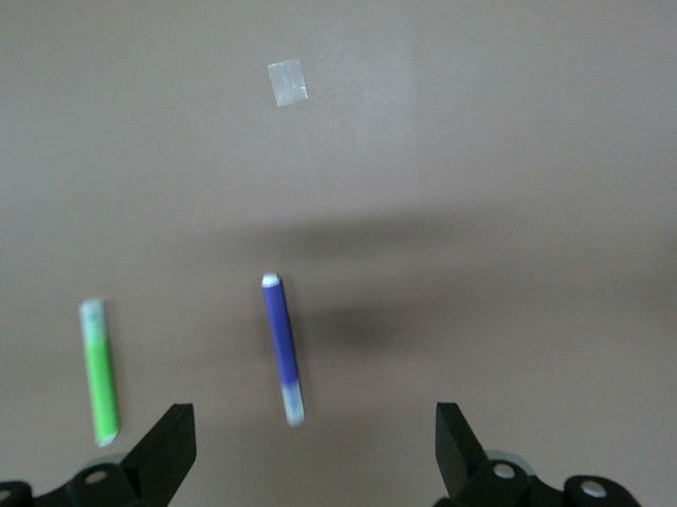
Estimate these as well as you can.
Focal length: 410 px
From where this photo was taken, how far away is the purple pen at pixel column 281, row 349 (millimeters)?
344
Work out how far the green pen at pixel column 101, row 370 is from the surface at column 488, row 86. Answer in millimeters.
393
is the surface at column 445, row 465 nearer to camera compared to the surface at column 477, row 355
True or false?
true
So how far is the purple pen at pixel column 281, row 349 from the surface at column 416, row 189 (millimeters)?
171
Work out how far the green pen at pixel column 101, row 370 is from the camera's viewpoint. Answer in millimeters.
354
